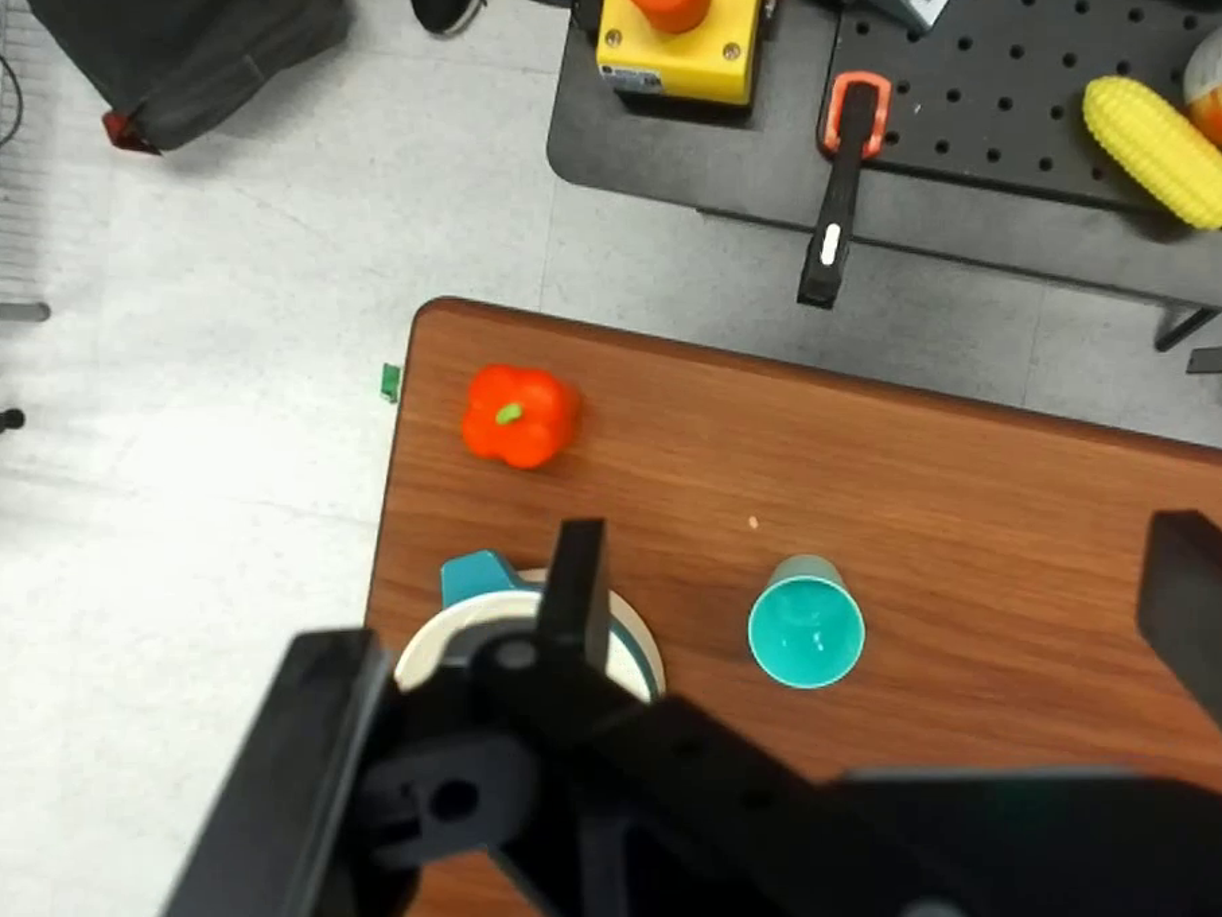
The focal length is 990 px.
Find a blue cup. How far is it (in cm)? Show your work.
Location: (806, 622)
Edge pixels: (772, 573), (834, 682)
Apparent size = √((834 - 772)² + (682 - 573)²) = 125 px
Physical size ≈ 5.4 cm
Depth = focal length × physical size / apparent size = 990 × 5.4 / 125 = 42.8 cm
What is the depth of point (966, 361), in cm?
118.1
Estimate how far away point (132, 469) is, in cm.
135.7
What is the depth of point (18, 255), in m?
1.340
